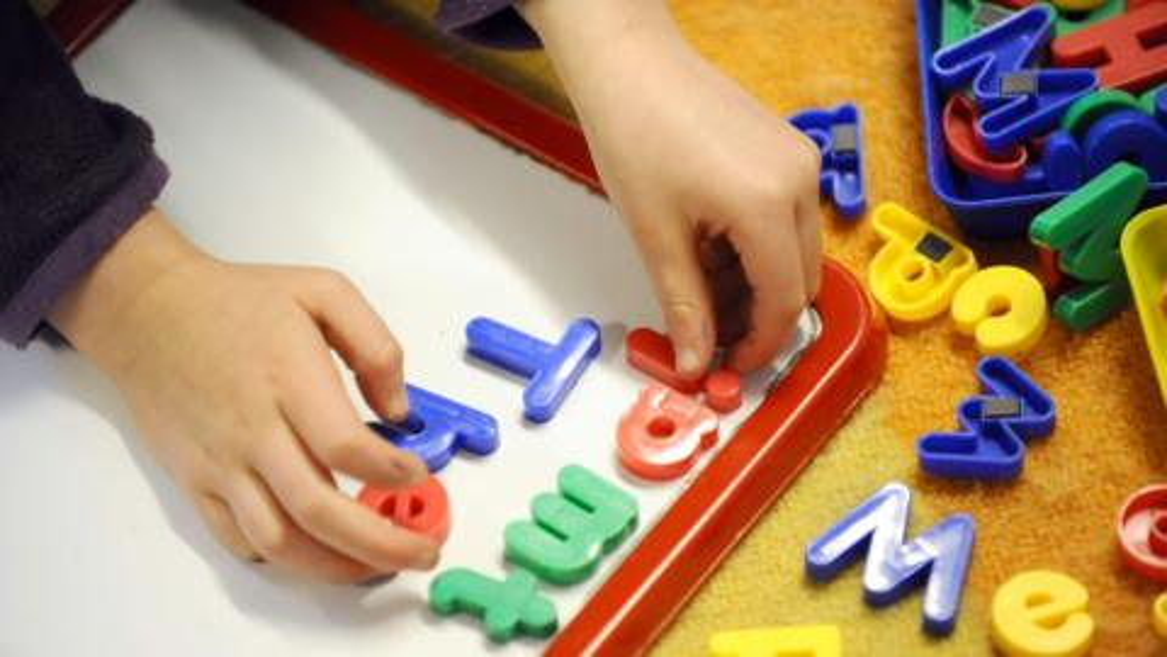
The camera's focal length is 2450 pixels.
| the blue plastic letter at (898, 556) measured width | 3.6 cm |
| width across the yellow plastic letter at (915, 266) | 2.7 cm |
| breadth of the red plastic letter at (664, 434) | 2.7 cm |
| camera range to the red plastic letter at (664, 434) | 63.9 cm |
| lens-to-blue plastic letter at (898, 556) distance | 60.9 cm |
